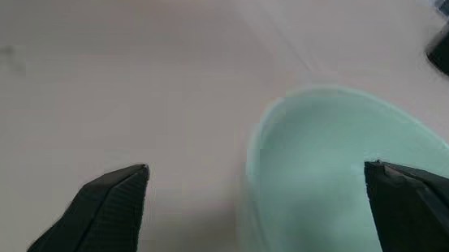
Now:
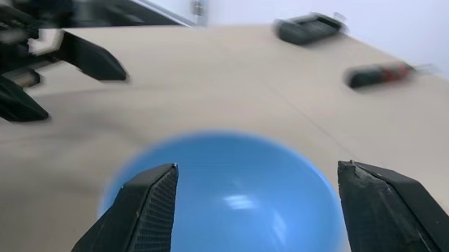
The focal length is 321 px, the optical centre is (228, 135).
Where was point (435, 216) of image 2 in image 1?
on the gripper
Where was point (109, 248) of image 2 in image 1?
on the gripper
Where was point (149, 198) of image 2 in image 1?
on the gripper
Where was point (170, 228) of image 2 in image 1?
on the gripper
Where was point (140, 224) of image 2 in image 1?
on the gripper
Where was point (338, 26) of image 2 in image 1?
out of view
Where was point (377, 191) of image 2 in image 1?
on the gripper
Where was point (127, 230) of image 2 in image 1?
on the gripper
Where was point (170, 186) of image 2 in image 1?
on the gripper
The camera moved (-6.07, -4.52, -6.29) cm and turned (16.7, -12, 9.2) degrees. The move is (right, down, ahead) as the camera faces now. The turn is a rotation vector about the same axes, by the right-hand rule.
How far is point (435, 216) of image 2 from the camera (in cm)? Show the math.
In image 1: it moves with the camera, so can't triangulate
Depth by eye ≈ 6.4 cm
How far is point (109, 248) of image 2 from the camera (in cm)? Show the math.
In image 1: it moves with the camera, so can't triangulate
Depth by eye ≈ 6.1 cm
